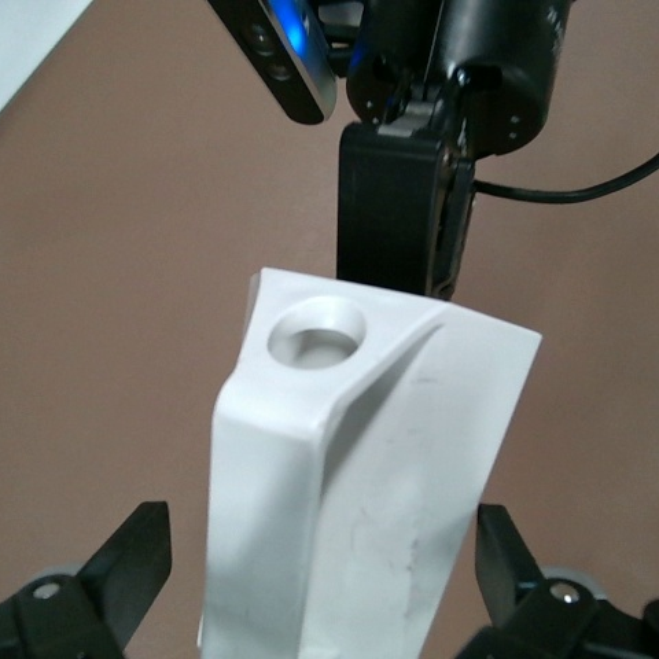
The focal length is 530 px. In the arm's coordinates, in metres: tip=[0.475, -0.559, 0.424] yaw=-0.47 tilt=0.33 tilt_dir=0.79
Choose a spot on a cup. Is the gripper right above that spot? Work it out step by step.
Cup: at (365, 481)
Spot straight below the gripper: (322, 536)
Error right in the picture ≈ 0.012 m
Error up in the picture ≈ 0.017 m
Picture right, in the arm's axes = (cos(yaw), sin(yaw)) = (cos(-0.47), sin(-0.47)) = (0.892, -0.453)
Picture up, in the arm's axes = (-sin(yaw), cos(yaw)) = (0.453, 0.892)
Move = error right · picture right + error up · picture up = 0.012 · (0.892, -0.453) + 0.017 · (0.453, 0.892) = (0.018, 0.010) m
New position = tip + move = (0.475, -0.559) + (0.018, 0.010) = (0.493, -0.549) m
Length of the move = √(0.018² + 0.010²) = 0.021 m
Lined up (within 0.02 m)? 0.021 ≥ 0.02, so no
